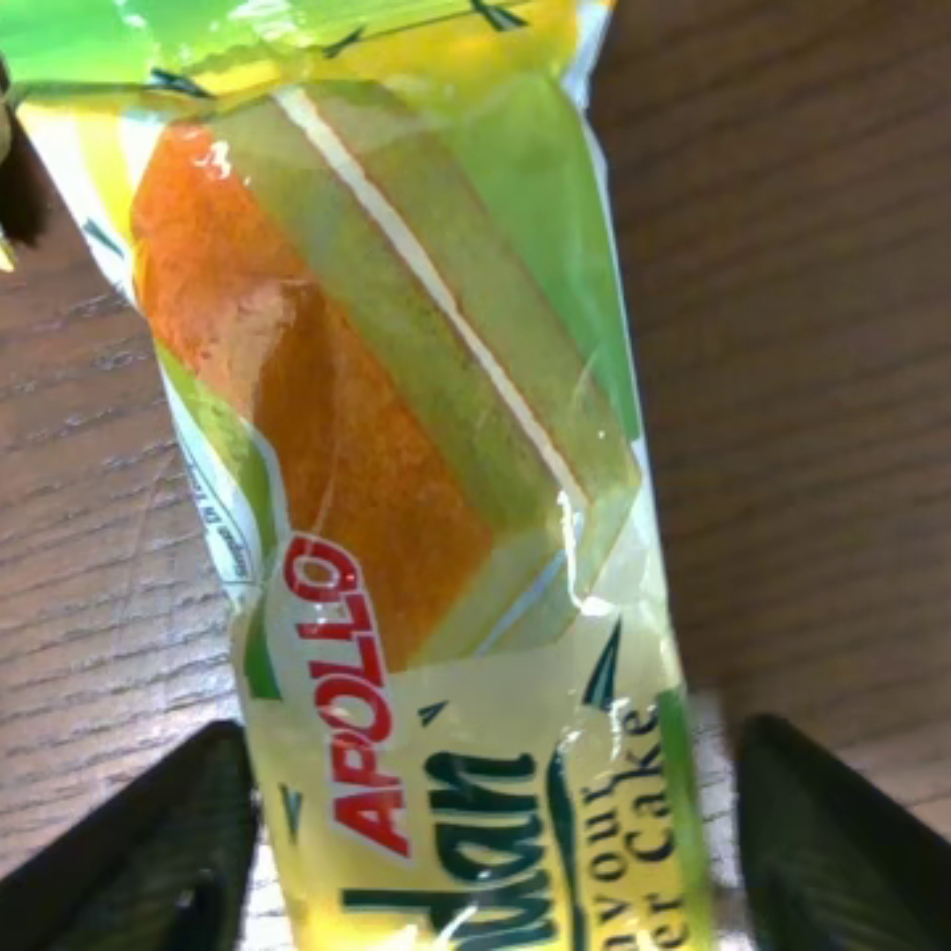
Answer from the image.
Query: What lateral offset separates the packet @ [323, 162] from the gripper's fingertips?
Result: From here, 1.3 cm to the left.
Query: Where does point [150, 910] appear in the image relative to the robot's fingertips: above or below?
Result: In the image, point [150, 910] is below the robot's fingertips.
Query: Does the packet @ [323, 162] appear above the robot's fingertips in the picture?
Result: Yes.
